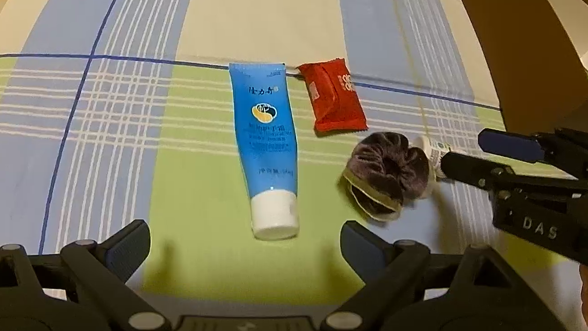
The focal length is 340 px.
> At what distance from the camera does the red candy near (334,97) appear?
about 24.1 cm
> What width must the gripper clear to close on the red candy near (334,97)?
about 3.5 cm
